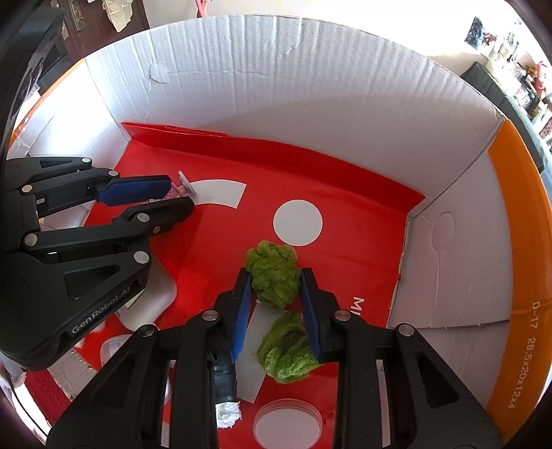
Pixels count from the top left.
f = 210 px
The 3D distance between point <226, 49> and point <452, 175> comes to 170 millimetres.
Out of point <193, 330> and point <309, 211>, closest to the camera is point <193, 330>.
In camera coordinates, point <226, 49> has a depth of 94 millimetres.
